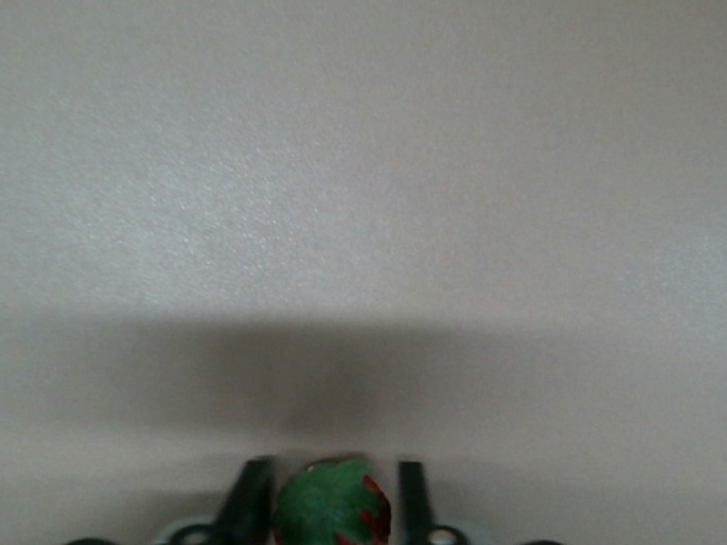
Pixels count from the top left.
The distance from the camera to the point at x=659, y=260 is 7.1 in.
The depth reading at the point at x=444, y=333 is 6.6 in.
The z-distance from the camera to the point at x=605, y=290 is 7.0 in.
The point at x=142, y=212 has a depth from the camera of 6.2 in.
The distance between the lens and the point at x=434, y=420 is 6.6 in.
